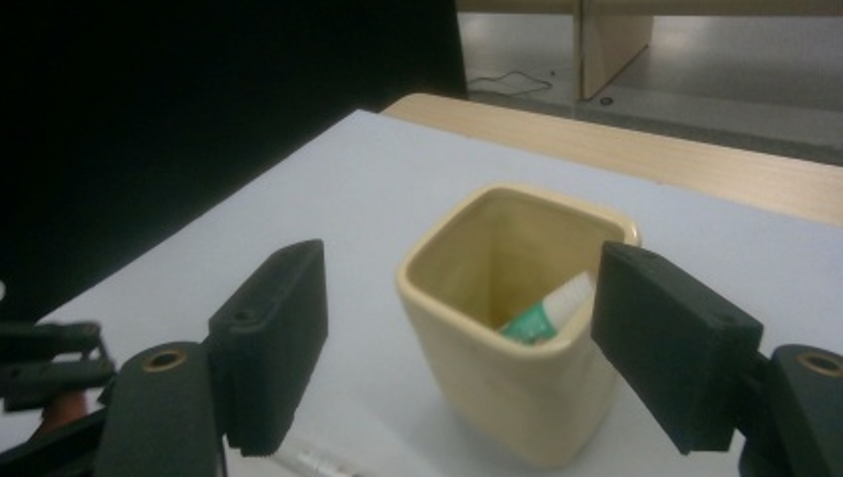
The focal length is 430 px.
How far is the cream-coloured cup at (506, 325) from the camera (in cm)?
21.6
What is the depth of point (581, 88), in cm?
168.9
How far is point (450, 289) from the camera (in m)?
0.223
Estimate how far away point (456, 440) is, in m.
0.241
